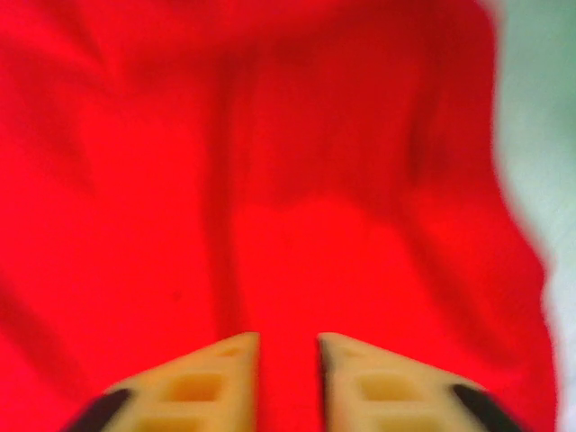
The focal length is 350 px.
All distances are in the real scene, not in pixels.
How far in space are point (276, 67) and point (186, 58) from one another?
0.130ft

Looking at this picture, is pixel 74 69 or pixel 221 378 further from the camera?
pixel 74 69

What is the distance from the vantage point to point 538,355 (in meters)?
0.166

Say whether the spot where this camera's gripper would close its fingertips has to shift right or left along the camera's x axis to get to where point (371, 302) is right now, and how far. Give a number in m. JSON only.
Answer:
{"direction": "right", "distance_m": 0.038}

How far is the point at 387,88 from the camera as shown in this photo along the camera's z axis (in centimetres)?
15.6

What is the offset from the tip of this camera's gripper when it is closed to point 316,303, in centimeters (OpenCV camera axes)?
(1.3, 0.4, 6.7)

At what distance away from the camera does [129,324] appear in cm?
15.8

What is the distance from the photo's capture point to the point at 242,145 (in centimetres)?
15.5

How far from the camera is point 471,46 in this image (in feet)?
0.508

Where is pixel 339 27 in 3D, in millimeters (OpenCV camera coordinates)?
(24, -82, 152)

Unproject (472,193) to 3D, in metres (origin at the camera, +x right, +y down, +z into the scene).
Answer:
(0.086, -0.011, 0.160)

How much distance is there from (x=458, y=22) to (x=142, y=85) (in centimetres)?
14.1

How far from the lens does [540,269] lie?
0.162 meters

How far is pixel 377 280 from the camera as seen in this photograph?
0.161 meters

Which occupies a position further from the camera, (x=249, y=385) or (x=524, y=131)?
(x=524, y=131)

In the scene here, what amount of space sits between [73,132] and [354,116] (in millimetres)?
123

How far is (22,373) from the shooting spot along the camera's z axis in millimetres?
157

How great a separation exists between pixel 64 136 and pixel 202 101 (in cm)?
6.2

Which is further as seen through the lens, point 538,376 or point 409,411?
point 538,376

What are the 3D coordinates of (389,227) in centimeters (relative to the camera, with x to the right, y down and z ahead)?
(4.8, 0.5, 16.1)

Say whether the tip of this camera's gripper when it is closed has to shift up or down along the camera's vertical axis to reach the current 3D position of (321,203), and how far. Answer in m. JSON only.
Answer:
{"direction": "up", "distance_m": 0.041}

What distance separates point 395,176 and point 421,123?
2.6 cm

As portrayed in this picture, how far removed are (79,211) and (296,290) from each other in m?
0.102

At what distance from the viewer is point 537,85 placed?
15.7 centimetres

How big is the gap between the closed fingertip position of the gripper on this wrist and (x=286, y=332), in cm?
7.0
